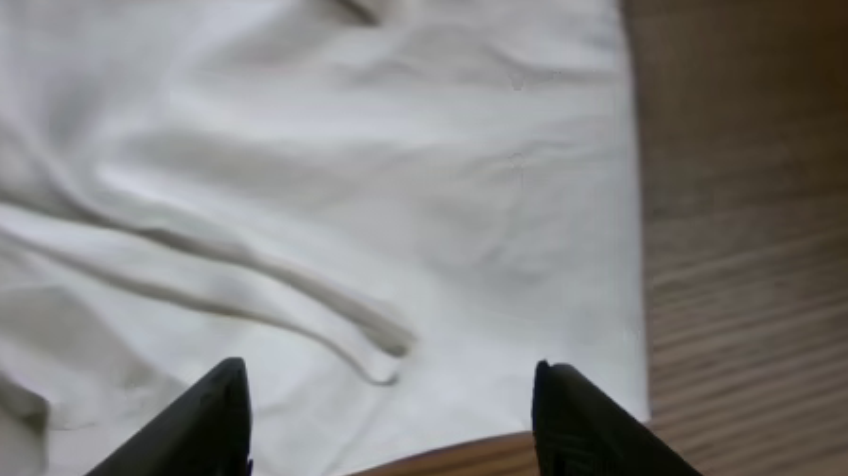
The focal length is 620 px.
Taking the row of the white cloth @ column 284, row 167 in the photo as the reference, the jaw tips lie below it.
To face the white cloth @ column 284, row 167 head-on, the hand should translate 3.2 cm left and 0.4 cm up.
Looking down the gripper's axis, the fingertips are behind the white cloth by 7.4 cm.
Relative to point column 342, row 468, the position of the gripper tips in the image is higher.
